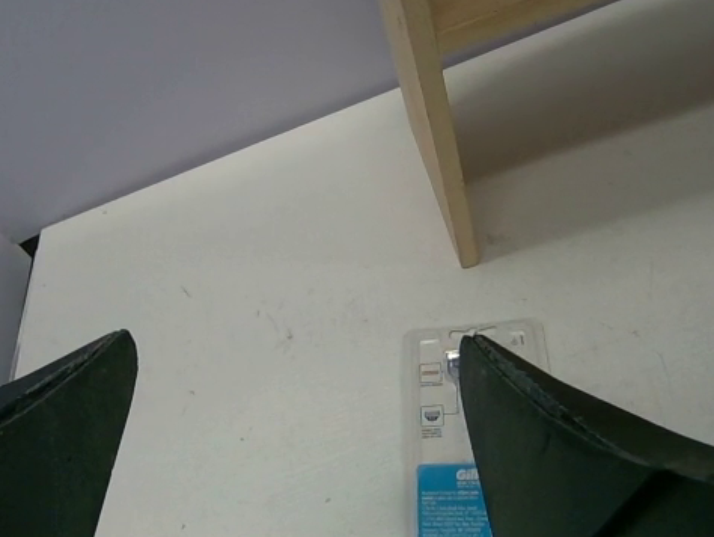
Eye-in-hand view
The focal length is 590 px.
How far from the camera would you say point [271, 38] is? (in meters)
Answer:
About 0.600 meters
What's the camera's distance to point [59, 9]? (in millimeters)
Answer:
About 528 millimeters
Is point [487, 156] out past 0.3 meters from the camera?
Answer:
Yes
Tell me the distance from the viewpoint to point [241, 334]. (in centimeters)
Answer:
About 52.0 centimeters
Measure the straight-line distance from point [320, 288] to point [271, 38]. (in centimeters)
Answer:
About 26.8 centimeters
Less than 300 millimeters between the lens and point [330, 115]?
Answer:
No
